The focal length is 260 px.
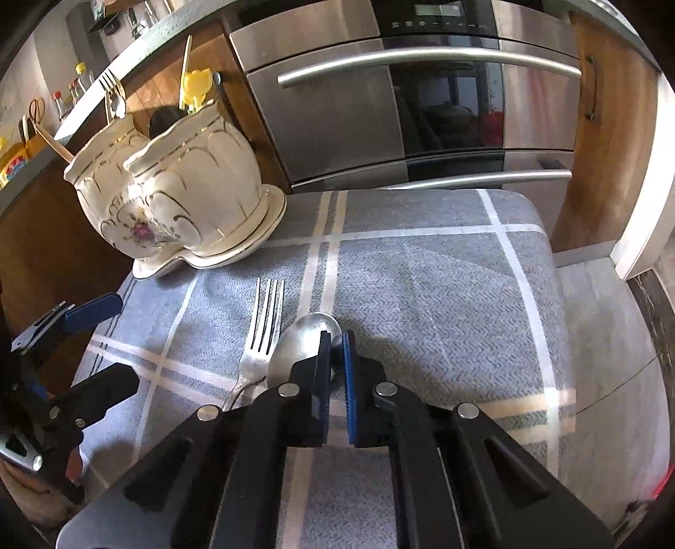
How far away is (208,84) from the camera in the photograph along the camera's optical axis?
0.14 m

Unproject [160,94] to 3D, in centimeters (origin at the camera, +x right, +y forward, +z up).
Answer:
(-28.6, 27.4, 29.9)

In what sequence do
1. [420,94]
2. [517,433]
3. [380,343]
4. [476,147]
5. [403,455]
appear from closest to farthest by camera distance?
[403,455] < [517,433] < [380,343] < [420,94] < [476,147]

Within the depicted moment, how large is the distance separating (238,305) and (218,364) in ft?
0.15

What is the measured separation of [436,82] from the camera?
287mm

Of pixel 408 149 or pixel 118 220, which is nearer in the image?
pixel 118 220

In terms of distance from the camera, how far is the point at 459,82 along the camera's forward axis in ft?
0.92

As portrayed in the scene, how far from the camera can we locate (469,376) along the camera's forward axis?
103 mm

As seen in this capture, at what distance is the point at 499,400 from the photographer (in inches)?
3.58

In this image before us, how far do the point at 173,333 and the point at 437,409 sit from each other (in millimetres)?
191

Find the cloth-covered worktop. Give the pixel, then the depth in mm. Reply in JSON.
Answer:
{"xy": [442, 274], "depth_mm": 143}

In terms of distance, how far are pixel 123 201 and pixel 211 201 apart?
3.30 inches

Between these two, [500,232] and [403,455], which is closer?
[403,455]

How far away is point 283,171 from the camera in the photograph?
0.42 m

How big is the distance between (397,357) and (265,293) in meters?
0.10

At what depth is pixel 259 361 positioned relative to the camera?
14.0cm

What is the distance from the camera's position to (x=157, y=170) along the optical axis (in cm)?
12.1

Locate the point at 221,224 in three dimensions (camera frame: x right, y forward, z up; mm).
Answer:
(-76, 162, 35)
